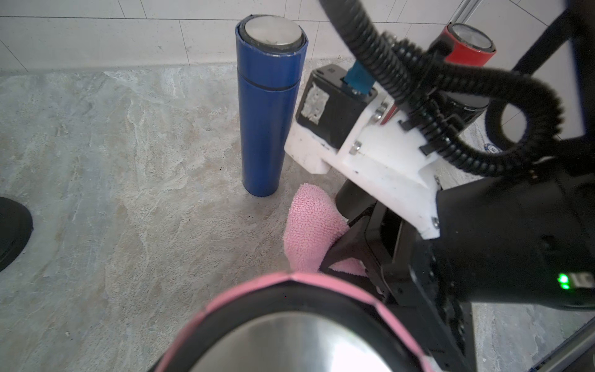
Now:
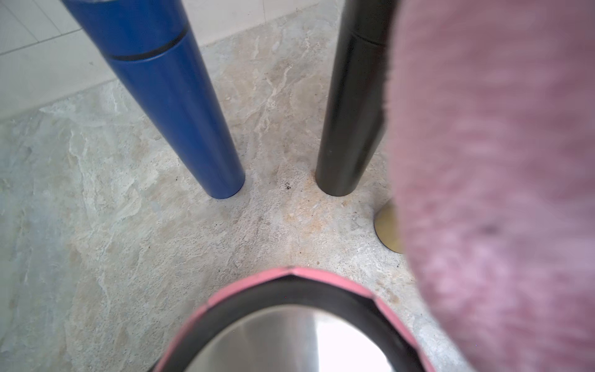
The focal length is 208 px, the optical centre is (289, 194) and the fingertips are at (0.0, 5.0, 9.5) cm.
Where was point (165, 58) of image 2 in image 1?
[278, 94]
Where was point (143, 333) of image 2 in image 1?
[174, 291]
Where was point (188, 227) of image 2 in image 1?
[225, 212]
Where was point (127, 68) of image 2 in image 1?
[251, 89]
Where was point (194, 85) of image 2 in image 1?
[284, 113]
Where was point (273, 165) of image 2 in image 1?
[303, 180]
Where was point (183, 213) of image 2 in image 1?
[222, 199]
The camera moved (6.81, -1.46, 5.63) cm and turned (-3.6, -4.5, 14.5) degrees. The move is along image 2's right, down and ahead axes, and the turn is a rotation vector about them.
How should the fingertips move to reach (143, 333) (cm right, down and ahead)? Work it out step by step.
In image 1: (174, 291)
Lens distortion: small
Corrected for the turn = (174, 291) rotated by (3.6, 4.5, -14.5) degrees = (221, 295)
Shift in x = 221 - 143 = 78 px
Pixels from centre = 221 - 289 = -68 px
Depth = (focal length · move right - pixels from centre · move ahead) / shift = (208 · 6.81 - (-68) · 5.63) / 78 = (1416.48 - (-382.84)) / 78 = 1799.32 / 78 = 23.1 cm
Right of the camera ≈ -16.2 cm
Down from the camera ≈ 14.5 cm
From the fingertips = (right, down, depth) - fingertips = (-16.2, 14.5, 23.1) - (0.0, 5.0, 9.5) = (-16.2, 9.5, 13.6) cm
Between the fingers? no
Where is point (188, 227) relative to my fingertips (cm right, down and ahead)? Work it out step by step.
In image 1: (225, 212)
Lens distortion: small
Corrected for the turn = (225, 212) rotated by (3.6, 4.5, -14.5) degrees = (247, 212)
Shift in x = 247 - 188 = 59 px
Pixels from centre = 247 - 289 = -42 px
Depth = (focal length · move right - pixels from centre · move ahead) / shift = (208 · 6.81 - (-42) · 5.63) / 59 = (1416.48 - (-236.46)) / 59 = 1652.94 / 59 = 28.0 cm
Right of the camera ≈ -13.6 cm
Down from the camera ≈ 4.1 cm
From the fingertips = (right, down, depth) - fingertips = (-13.6, 4.1, 28.0) - (0.0, 5.0, 9.5) = (-13.6, -0.9, 18.5) cm
Between the fingers? no
